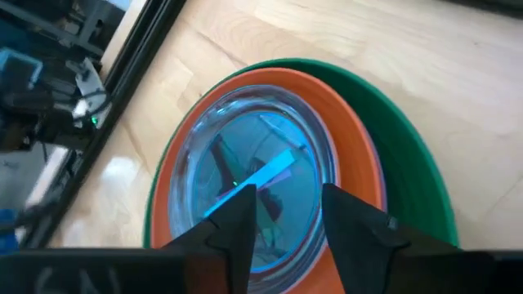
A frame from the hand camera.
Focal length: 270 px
Which way is the dark green plate at pixel (x=418, y=200) from the fingertips, left or right, and how far?
=> 6.2 cm to the right
How far ahead of the fingertips, in the direction they point, is the dark green plate at pixel (x=418, y=200)?
=> 1.0 cm
